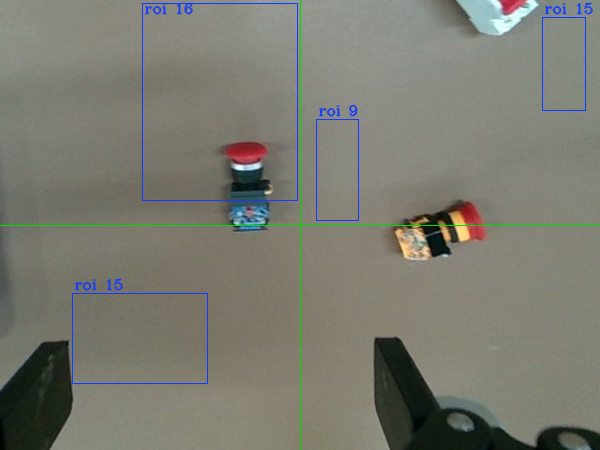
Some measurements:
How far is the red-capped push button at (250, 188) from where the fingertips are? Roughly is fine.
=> About 31 centimeters
